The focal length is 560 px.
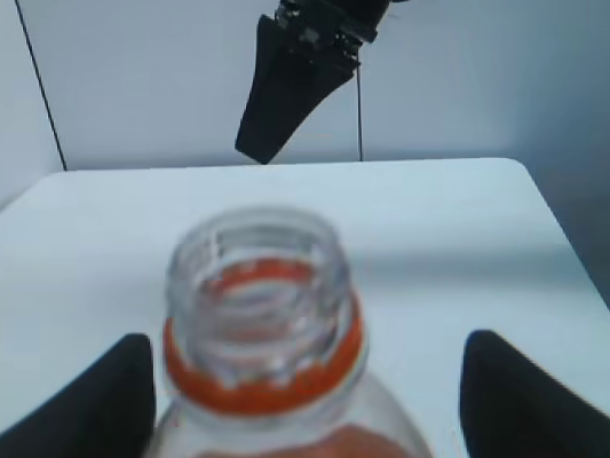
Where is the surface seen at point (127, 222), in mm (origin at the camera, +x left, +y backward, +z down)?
(193, -610, -7)

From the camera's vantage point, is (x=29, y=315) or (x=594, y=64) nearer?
(x=29, y=315)

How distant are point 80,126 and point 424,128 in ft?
1.458

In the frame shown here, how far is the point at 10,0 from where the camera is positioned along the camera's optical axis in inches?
25.80

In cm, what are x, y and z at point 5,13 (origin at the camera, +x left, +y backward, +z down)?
(34.9, -64.6, -25.1)

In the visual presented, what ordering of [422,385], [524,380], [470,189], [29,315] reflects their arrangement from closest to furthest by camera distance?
[524,380] < [422,385] < [29,315] < [470,189]

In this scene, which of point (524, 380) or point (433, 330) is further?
point (433, 330)

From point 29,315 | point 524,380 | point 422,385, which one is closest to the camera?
point 524,380

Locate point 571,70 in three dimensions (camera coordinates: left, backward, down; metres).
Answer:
(-0.300, -0.638, -0.179)

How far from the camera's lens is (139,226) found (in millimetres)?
603

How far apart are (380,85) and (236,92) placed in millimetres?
178

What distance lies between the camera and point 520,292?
1.475 ft

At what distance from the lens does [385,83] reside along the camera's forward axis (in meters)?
0.672

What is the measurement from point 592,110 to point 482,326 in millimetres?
379

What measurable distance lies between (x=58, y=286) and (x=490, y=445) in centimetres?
48.2

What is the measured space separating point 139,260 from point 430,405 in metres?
0.311

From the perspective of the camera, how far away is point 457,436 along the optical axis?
336 millimetres

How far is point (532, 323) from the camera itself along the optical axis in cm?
41.7

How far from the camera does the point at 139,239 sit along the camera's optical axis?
0.576m

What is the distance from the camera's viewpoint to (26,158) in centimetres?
70.3

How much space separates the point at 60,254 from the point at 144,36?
11.21 inches

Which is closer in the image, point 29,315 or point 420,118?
point 29,315

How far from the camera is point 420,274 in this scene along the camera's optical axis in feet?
1.581
